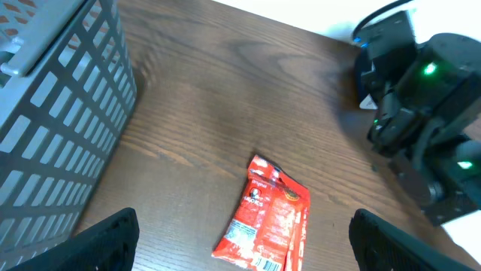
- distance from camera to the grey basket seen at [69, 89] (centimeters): 20.1
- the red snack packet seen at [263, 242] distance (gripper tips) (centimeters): 29.6
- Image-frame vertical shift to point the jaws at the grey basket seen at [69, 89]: up
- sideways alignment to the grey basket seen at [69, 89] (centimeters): 14.3 to the left
